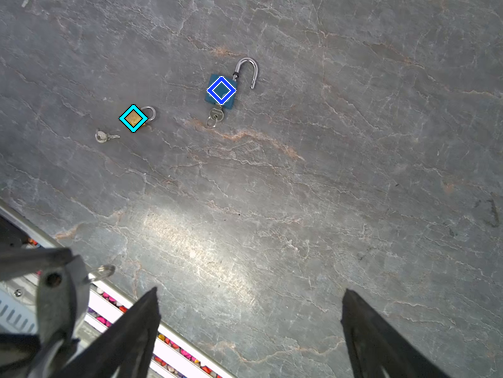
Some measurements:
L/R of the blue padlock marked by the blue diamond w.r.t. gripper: left
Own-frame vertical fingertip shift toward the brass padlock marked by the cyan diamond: up
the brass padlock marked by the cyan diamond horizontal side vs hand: left
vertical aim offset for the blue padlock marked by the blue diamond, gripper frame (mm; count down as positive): -62
